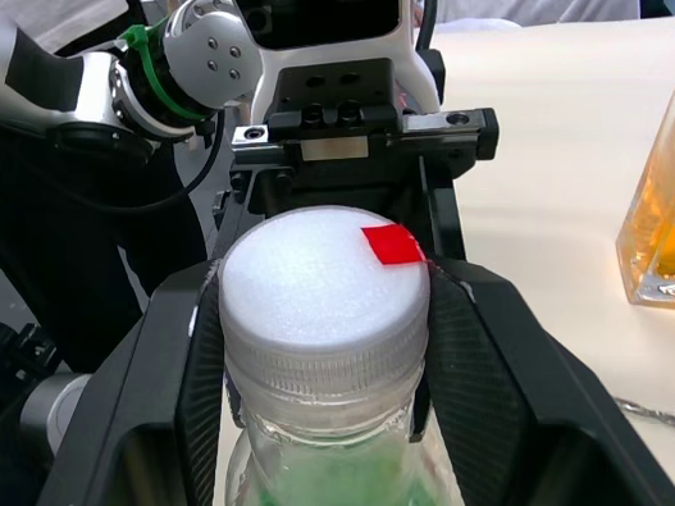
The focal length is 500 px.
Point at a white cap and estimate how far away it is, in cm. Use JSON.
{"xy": [324, 323], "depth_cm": 7.8}
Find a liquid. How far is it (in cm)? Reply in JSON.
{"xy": [648, 245], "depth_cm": 26.8}
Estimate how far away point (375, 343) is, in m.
0.076
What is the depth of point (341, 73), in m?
0.139
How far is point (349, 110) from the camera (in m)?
0.135
